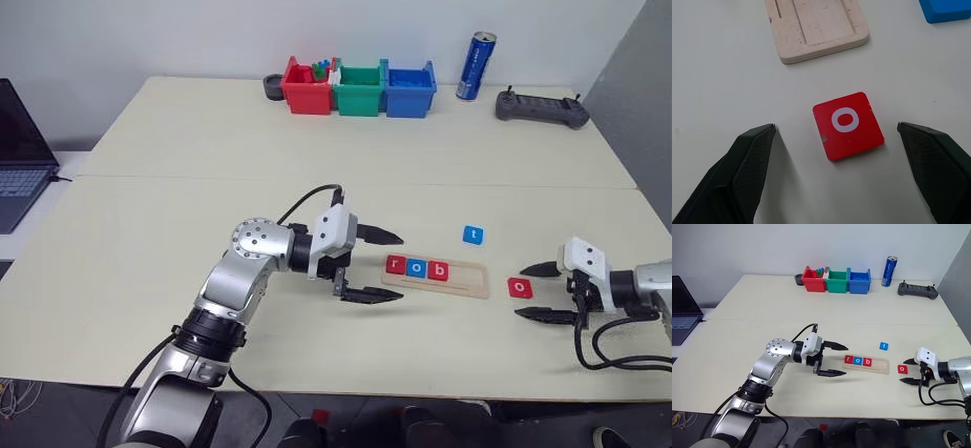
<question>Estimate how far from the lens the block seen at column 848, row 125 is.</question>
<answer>roughly 9.4 centimetres</answer>
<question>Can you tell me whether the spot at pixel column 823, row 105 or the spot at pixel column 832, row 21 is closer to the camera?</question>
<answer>the spot at pixel column 823, row 105</answer>
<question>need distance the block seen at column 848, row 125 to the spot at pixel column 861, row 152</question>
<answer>roughly 1.7 centimetres</answer>
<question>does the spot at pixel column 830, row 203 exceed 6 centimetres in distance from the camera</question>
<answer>yes</answer>
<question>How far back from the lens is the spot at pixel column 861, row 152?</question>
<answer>roughly 9.8 centimetres</answer>
